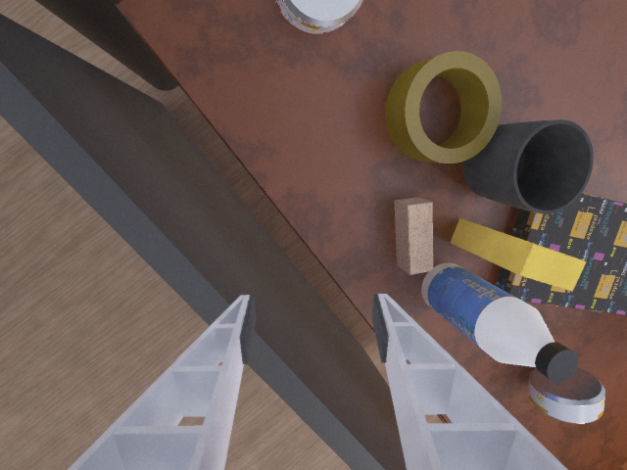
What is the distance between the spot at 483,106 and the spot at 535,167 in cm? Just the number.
11.4
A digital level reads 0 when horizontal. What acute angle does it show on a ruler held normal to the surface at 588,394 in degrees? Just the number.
1
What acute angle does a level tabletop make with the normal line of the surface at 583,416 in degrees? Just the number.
73
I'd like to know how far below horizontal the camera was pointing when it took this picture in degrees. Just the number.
71
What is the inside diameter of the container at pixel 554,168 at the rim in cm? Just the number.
8.4
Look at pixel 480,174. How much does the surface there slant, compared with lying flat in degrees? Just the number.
87
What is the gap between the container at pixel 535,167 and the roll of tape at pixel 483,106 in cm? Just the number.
0.7
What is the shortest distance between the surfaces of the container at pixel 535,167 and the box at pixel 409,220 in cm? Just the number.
6.0
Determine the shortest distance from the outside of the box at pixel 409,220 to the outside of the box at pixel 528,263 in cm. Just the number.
4.1
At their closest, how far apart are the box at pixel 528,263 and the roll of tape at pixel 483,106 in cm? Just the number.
7.8
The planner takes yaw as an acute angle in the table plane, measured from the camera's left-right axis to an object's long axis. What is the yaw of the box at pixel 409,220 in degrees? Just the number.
84
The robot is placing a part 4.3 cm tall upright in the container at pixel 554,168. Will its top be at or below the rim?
yes
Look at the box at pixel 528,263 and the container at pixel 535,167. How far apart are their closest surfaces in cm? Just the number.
2.9
